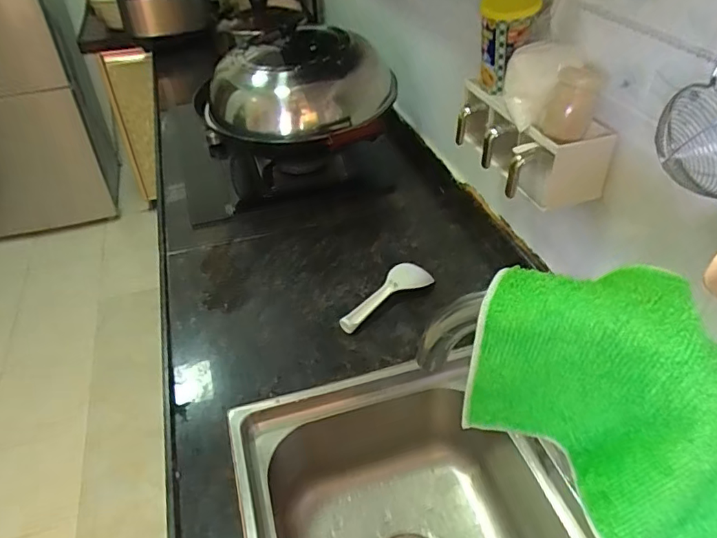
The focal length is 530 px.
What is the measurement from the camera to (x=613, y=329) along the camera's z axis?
0.283 m

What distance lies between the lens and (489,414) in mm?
378

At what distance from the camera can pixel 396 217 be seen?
38.88 inches

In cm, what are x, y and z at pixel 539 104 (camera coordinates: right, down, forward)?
(21.1, -19.2, 62.0)

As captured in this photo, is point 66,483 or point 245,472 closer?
point 245,472

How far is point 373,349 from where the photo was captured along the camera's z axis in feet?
2.507

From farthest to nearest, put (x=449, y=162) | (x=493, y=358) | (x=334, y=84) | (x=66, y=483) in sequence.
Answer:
(x=66, y=483), (x=449, y=162), (x=334, y=84), (x=493, y=358)

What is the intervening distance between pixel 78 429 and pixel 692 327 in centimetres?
173.4

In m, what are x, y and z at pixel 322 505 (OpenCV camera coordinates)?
(-0.053, 0.346, 0.778)

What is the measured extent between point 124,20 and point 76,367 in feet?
3.811

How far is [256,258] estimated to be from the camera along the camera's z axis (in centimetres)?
93.7

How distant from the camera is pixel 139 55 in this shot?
5.618ft

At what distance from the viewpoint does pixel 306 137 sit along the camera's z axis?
91.5 centimetres

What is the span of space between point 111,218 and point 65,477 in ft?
3.456

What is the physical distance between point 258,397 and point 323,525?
0.709 feet

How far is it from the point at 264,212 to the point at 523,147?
0.563 meters

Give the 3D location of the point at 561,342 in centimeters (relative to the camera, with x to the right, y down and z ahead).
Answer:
(11.7, 4.3, 30.6)

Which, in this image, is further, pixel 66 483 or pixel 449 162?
pixel 66 483

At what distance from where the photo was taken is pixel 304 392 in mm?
717

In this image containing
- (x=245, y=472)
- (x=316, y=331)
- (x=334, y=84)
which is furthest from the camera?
(x=334, y=84)

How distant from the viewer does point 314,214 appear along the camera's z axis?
1.026 metres

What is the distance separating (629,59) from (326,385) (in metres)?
0.538

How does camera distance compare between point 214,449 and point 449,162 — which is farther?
point 449,162
